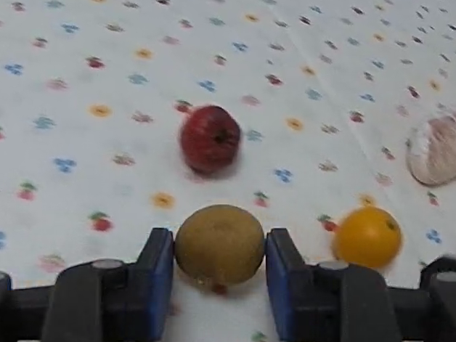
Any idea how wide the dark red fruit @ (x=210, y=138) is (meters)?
0.024 meters
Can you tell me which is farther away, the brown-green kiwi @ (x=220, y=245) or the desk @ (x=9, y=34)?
the desk
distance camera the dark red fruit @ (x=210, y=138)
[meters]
0.203 meters
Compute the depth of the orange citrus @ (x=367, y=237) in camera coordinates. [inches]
7.4 inches
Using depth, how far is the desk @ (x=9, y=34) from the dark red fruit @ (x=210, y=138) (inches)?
4.5 inches
